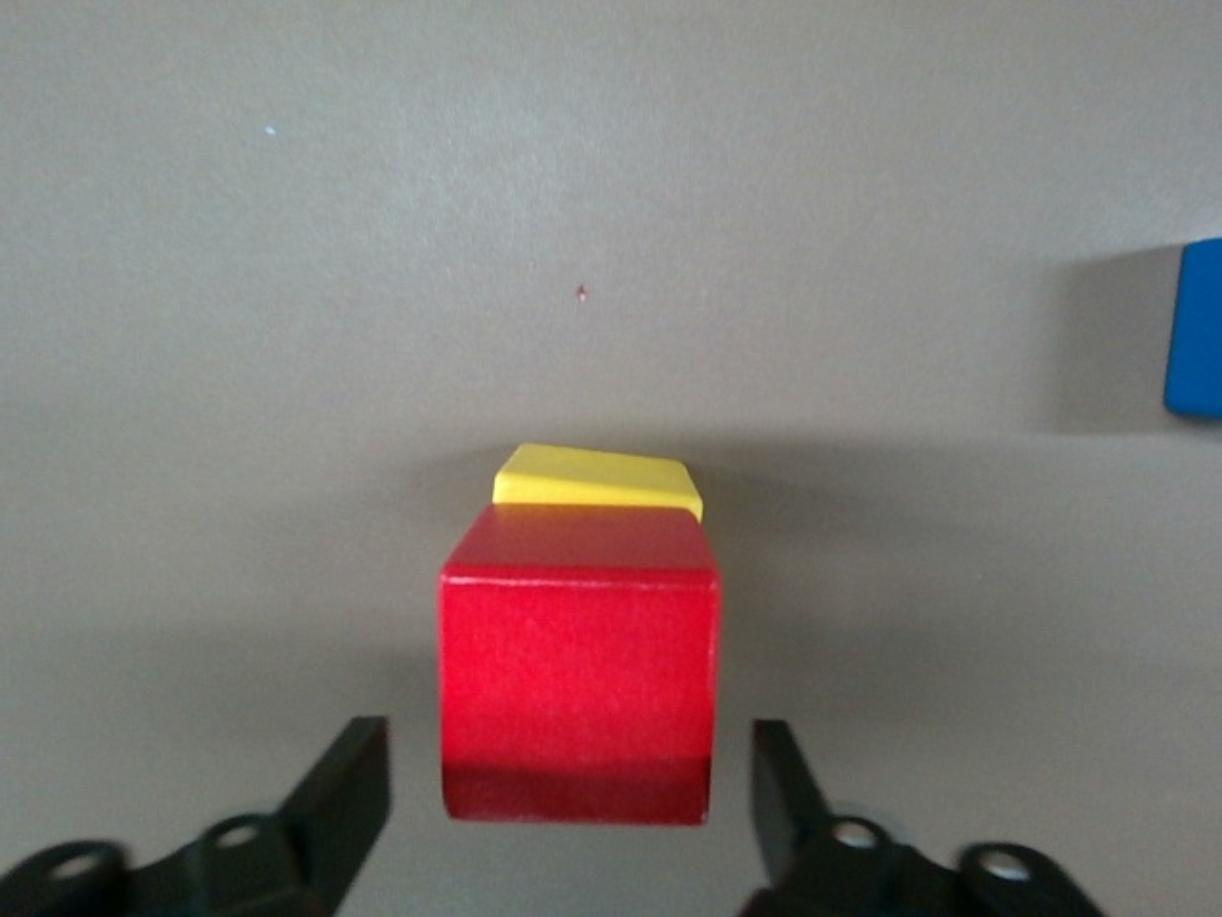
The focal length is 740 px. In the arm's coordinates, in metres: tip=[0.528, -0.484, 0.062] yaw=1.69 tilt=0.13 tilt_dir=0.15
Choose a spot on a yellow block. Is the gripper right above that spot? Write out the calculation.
Yellow block: at (562, 476)
Going straight down, the gripper lands at: (570, 746)
Error right in the image ≈ -0.002 m
Error up in the image ≈ 0.053 m
Image right, in the arm's axes = (cos(yaw), sin(yaw)) = (cos(1.69), sin(1.69)) = (-0.119, 0.993)
Image up, in the arm's axes = (-sin(yaw), cos(yaw)) = (-0.993, -0.119)
Move = error right × image right + error up × image up = -0.002 × (-0.119, 0.993) + 0.053 × (-0.993, -0.119) = (-0.052, -0.008) m
Goal = tip + move = (0.528, -0.484) + (-0.052, -0.008) = (0.476, -0.492) m
Length of the move = √((-0.052)² + (-0.008)²) = 0.053 m
Lined up (within 0.02 m)? 0.053 ≥ 0.02, so no
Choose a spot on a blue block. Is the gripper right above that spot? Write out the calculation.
Blue block: at (1194, 363)
Going straight down, the gripper lands at: (570, 746)
Error right in the image ≈ 0.175 m
Error up in the image ≈ 0.076 m
Image right, in the arm's axes = (cos(yaw), sin(yaw)) = (cos(1.69), sin(1.69)) = (-0.119, 0.993)
Image up, in the arm's axes = (-sin(yaw), cos(yaw)) = (-0.993, -0.119)
Move = error right × image right + error up × image up = 0.175 × (-0.119, 0.993) + 0.076 × (-0.993, -0.119) = (-0.096, 0.165) m
Goal = tip + move = (0.528, -0.484) + (-0.096, 0.165) = (0.432, -0.319) m
Length of the move = √((-0.096)² + 0.165²) = 0.191 m
Lined up (within 0.02 m)? 0.191 ≥ 0.02, so no
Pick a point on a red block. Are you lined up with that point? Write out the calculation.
Red block: at (579, 610)
Going straight down, the gripper lands at: (570, 746)
Error right in the image ≈ 0.005 m
Error up in the image ≈ 0.043 m
Image right, in the arm's axes = (cos(yaw), sin(yaw)) = (cos(1.69), sin(1.69)) = (-0.119, 0.993)
Image up, in the arm's axes = (-sin(yaw), cos(yaw)) = (-0.993, -0.119)
Move = error right × image right + error up × image up = 0.005 × (-0.119, 0.993) + 0.043 × (-0.993, -0.119) = (-0.043, 0.000) m
Goal = tip + move = (0.528, -0.484) + (-0.043, 0.000) = (0.485, -0.484) m
Length of the move = √((-0.043)² + 0.000²) = 0.043 m
Lined up (within 0.02 m)? 0.043 ≥ 0.02, so no
